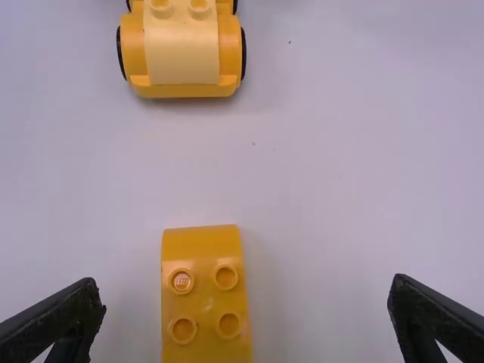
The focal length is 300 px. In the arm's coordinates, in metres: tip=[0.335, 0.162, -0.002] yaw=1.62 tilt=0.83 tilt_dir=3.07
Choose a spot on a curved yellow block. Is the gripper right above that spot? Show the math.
Curved yellow block: pixel (203, 296)
Spot straight below the gripper: (240, 294)
Gap right in the image ≈ -0.013 m
Gap up in the image ≈ 0.000 m
Image right, in the arm's axes = (cos(yaw), sin(yaw)) = (cos(1.62), sin(1.62)) = (-0.049, 0.999)
Image up, in the arm's axes = (-sin(yaw), cos(yaw)) = (-0.999, -0.049)
Move = gap right · image right + gap up · image up = -0.013 · (-0.049, 0.999) + 0.000 · (-0.999, -0.049) = (0.001, -0.013) m
Goal = tip + move = (0.335, 0.162) + (0.001, -0.013) = (0.336, 0.149) m
Distance to move = √(0.001² + (-0.013)²) = 0.013 m
Lined up (within 0.02 m)? 0.013 < 0.02, so yes
